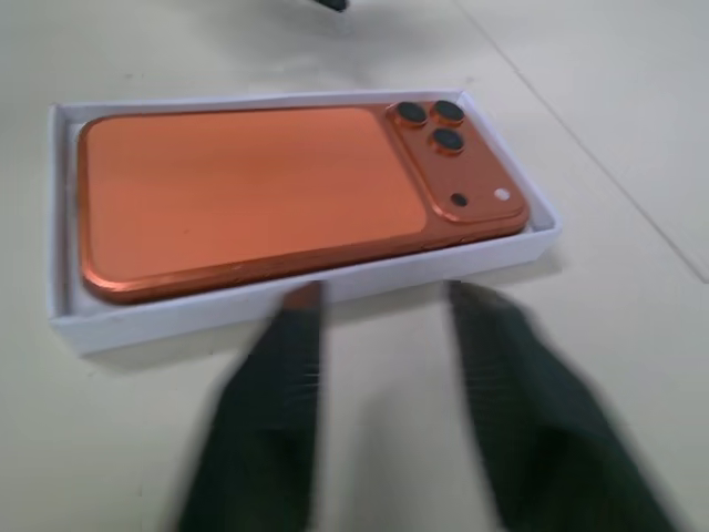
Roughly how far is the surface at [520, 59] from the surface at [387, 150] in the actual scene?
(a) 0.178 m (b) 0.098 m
(a)
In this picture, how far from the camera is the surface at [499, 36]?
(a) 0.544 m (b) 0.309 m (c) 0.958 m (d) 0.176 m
(b)
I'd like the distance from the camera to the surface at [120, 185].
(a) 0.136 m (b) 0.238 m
(a)
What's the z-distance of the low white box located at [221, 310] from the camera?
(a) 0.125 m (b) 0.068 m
(a)
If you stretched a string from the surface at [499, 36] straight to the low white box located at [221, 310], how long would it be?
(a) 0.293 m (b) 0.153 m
(a)
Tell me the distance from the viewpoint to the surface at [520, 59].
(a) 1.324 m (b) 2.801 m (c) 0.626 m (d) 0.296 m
(d)
